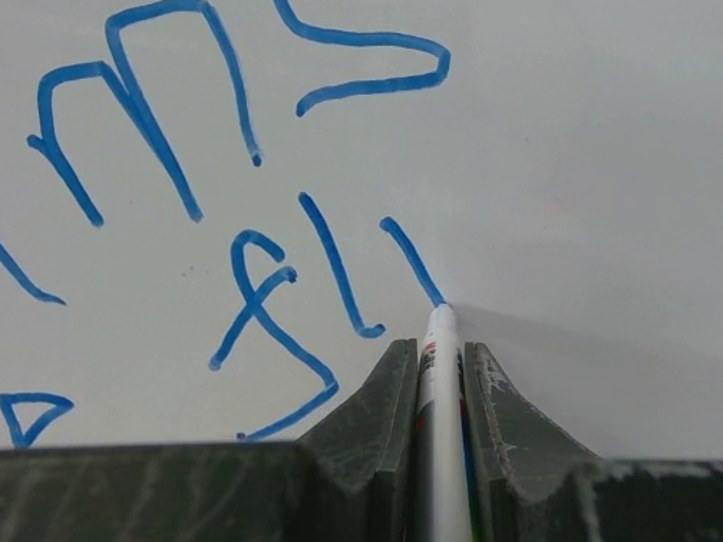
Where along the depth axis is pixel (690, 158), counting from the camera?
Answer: 16.0 cm
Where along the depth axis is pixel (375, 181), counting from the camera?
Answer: 17.2 cm
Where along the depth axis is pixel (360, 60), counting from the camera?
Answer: 16.2 cm
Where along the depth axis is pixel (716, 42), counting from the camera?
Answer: 14.9 cm
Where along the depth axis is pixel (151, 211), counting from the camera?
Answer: 18.2 cm
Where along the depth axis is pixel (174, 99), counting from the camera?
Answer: 17.1 cm
